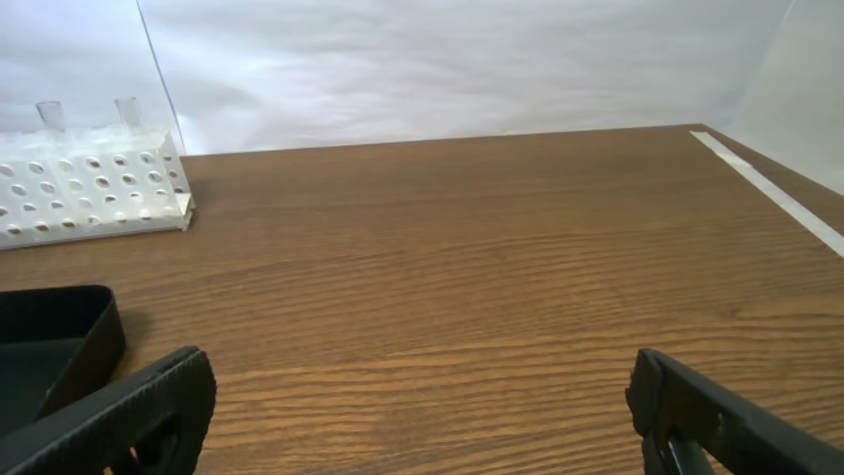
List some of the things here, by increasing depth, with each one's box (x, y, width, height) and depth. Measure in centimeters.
1. black plastic bin: [0, 286, 125, 152]; 30.4 cm
2. white perforated rack: [0, 120, 194, 128]; 38.1 cm
3. clear plastic tube: [36, 102, 30, 30]; 51.6 cm
4. clear plastic tube: [115, 96, 27, 33]; 52.1 cm

